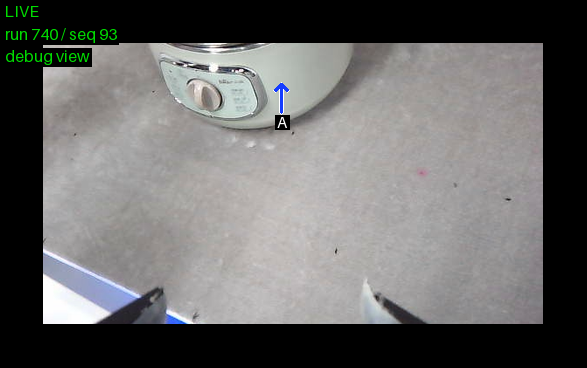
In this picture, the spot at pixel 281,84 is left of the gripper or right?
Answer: right
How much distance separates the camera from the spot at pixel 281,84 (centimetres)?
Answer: 41.5 centimeters
